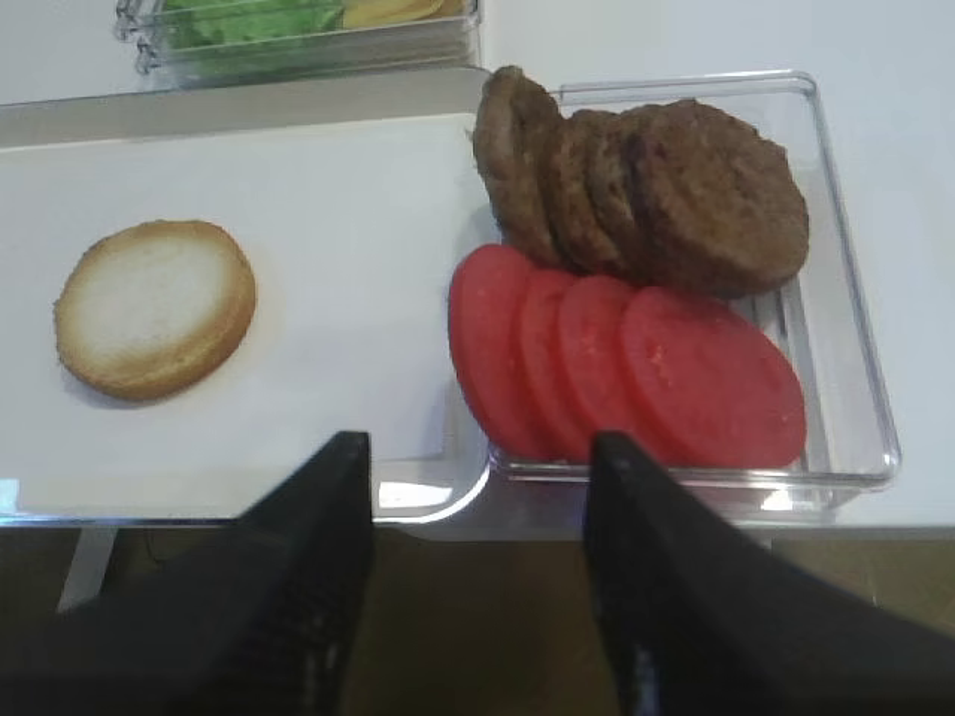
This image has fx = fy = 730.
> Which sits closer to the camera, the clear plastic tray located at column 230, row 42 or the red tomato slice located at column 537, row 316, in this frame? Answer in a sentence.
The red tomato slice is nearer.
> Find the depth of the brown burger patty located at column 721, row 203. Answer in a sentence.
Its depth is about 29.6 cm.
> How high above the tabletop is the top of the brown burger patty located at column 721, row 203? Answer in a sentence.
Its top is 6.3 cm up.
